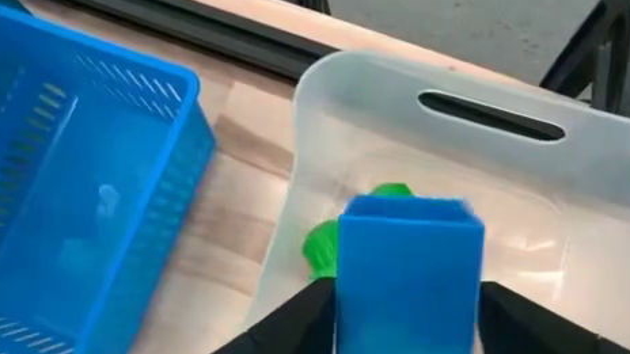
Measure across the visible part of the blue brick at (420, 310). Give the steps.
Real span ≈ 3.0 cm
Edges: (336, 308), (477, 312)
Apparent span = √((477 − 336)² + (312 − 308)²) = 141 px
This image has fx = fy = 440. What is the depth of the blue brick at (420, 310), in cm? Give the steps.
Distance = focal length × real span / apparent span = 440 × 3.0 / 141 = 9.4 cm
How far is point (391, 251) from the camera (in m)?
0.093
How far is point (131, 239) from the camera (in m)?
0.177
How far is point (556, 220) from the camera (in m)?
0.219
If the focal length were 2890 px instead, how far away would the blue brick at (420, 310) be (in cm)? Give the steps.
Distance = focal length × real span / apparent span = 2890 × 3.0 / 141 = 61.5 cm
